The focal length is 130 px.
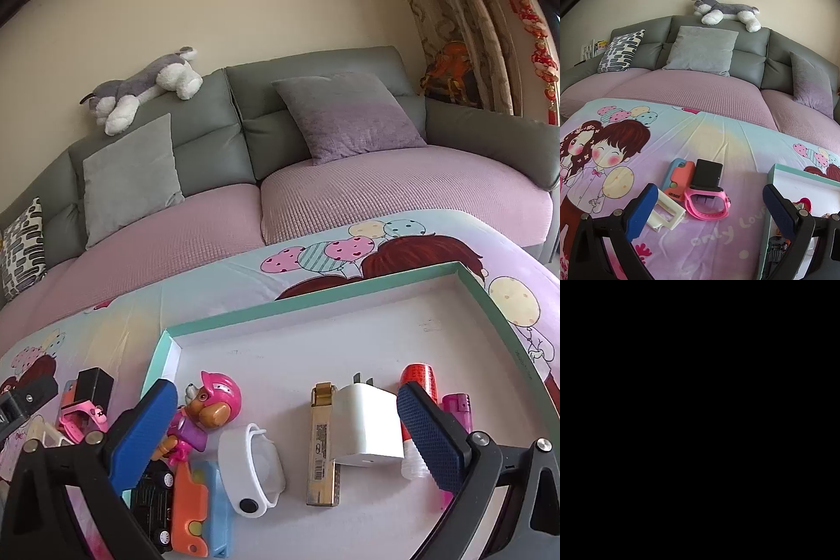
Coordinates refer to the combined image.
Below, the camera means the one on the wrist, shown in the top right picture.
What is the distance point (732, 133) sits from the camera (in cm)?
30.0

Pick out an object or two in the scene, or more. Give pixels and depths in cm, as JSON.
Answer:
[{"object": "black plug charger", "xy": [707, 176], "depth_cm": 18.6}, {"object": "cartoon-print cloth", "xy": [710, 142], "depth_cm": 27.0}]

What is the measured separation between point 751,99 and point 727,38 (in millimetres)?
504

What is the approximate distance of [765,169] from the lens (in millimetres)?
230

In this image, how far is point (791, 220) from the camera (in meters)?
0.054

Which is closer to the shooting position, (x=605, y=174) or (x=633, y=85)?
(x=605, y=174)

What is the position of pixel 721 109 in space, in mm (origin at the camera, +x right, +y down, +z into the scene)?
(68, -98, 410)

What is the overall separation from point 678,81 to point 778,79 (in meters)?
0.653

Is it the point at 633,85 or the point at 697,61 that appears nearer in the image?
the point at 633,85

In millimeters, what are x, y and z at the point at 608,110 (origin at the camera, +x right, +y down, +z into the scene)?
(-282, -93, 326)

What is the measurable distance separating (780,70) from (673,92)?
0.737 meters

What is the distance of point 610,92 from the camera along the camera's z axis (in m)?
0.486

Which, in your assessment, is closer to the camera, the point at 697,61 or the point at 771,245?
the point at 771,245

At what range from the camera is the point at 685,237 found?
5.46 inches

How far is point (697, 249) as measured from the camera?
0.127 metres

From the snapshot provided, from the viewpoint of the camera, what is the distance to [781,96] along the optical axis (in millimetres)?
652

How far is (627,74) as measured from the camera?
2.309ft

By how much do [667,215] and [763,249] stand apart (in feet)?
0.458
